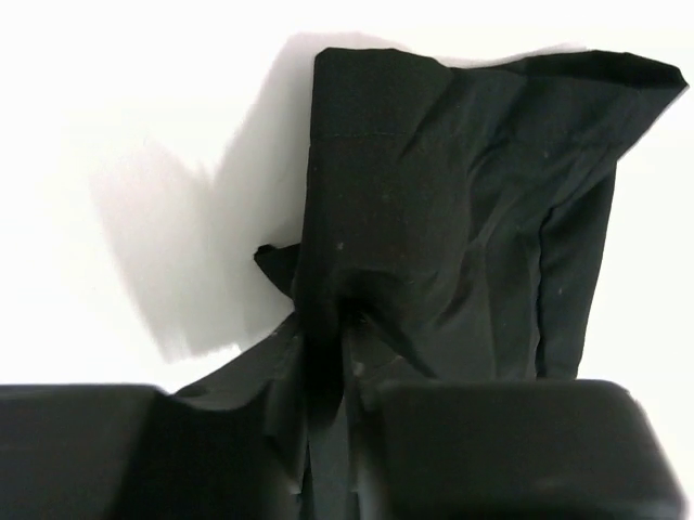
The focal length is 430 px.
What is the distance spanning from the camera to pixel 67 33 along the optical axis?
3.44 inches

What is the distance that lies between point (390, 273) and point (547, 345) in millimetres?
142

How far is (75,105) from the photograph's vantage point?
0.303ft

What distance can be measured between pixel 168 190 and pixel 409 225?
2.93 inches

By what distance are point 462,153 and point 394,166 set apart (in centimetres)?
3.7

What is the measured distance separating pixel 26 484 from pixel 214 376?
54 mm

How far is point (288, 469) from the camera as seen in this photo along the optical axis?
0.083 m

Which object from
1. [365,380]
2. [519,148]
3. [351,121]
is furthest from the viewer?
[519,148]

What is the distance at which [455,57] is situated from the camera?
147 millimetres

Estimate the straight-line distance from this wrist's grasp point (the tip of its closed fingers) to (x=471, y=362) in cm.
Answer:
8.1

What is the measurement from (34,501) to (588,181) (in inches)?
8.75

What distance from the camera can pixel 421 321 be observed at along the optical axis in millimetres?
164

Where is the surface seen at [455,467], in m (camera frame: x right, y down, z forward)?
(0.008, 0.014, 0.030)

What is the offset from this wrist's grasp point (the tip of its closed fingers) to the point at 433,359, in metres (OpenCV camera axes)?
(0.041, 0.023, 0.029)

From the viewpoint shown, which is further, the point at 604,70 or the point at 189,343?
the point at 604,70

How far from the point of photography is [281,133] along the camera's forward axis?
121 millimetres

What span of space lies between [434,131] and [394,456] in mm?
130

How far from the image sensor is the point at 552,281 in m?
0.216

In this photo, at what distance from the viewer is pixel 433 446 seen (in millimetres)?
31

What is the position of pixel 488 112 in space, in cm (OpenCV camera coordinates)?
(5.3, -5.9, 16.2)

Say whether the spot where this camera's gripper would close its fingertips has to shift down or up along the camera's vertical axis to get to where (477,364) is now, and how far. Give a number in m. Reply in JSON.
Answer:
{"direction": "down", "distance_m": 0.030}

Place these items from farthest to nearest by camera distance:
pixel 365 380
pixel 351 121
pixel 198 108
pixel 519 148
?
pixel 519 148, pixel 351 121, pixel 198 108, pixel 365 380

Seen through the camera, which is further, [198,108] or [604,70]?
[604,70]

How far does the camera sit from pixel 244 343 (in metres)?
0.142

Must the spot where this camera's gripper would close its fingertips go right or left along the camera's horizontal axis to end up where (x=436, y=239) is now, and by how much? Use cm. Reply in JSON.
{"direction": "right", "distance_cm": 3.7}

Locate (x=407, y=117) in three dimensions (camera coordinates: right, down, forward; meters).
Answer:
(0.018, -0.048, 0.136)
